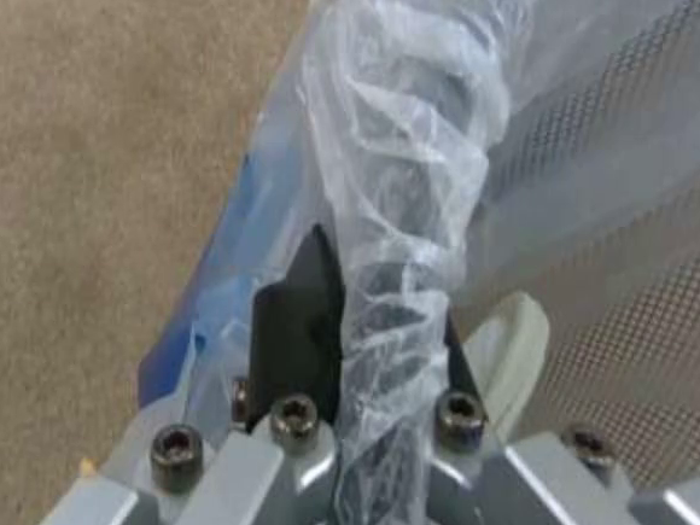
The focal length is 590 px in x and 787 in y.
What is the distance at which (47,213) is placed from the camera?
16.61 inches

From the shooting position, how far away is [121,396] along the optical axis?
0.392 metres

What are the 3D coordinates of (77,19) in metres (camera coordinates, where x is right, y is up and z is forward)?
(-0.238, 0.159, 0.493)

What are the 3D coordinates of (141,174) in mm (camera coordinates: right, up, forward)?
(-167, 53, 456)

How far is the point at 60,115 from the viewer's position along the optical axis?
17.89 inches

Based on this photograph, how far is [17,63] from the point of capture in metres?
0.461

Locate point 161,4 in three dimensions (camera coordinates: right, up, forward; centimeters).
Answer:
(-17.3, 17.7, 52.6)

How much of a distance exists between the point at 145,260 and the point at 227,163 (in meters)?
0.095

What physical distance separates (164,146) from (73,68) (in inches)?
3.75

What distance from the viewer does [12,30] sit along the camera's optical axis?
47.0 centimetres

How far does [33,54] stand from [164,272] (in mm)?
188

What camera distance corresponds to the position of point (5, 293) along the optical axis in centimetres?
39.2

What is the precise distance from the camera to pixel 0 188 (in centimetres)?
41.7

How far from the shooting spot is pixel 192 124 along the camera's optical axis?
1.601 feet

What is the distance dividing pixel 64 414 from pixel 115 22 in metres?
0.269

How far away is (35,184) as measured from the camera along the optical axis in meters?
0.427

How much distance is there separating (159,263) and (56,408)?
108 millimetres
